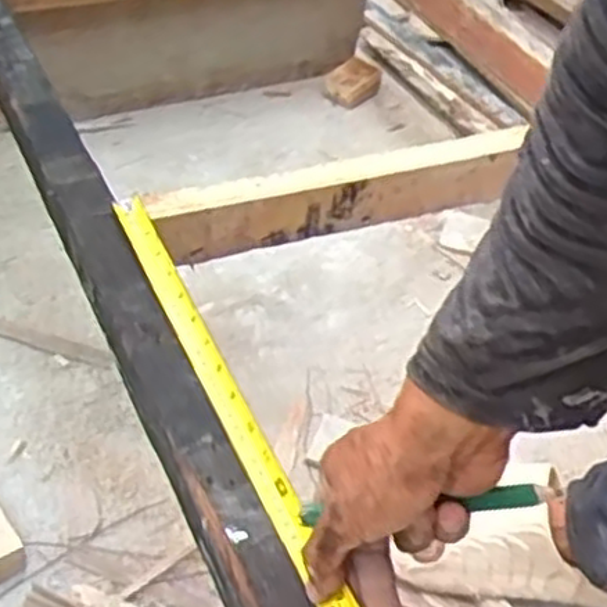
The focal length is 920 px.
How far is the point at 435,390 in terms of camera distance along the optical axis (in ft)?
1.42

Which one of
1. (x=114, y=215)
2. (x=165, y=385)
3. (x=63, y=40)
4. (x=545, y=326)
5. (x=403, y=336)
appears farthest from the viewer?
(x=63, y=40)

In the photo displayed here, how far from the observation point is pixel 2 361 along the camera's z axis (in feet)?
3.23

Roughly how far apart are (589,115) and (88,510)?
658mm

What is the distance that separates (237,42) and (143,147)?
8.33 inches

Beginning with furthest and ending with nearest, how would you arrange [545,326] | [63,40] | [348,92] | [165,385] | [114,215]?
[348,92] → [63,40] → [114,215] → [165,385] → [545,326]

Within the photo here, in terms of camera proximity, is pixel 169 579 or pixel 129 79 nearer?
pixel 169 579

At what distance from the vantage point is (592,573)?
30.19 inches

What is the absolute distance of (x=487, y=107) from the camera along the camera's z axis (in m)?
1.37

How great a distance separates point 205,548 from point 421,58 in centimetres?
108.3

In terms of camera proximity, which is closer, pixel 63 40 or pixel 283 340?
pixel 283 340

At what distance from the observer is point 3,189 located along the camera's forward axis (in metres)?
1.20

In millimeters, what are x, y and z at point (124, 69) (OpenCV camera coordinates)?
(-258, -335, 1311)

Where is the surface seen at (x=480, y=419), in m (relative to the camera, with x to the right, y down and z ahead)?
(0.082, 0.054, 0.429)

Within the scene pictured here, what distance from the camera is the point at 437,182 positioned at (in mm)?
869

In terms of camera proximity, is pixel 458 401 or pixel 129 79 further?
pixel 129 79

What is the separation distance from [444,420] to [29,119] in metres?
0.58

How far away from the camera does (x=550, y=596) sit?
0.81m

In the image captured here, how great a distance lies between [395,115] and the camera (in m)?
1.40

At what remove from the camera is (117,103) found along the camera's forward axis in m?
1.35

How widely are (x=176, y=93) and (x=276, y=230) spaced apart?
631mm

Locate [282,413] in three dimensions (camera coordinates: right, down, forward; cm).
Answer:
(-2.3, 11.7, 97.0)

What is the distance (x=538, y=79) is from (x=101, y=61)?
0.59 m
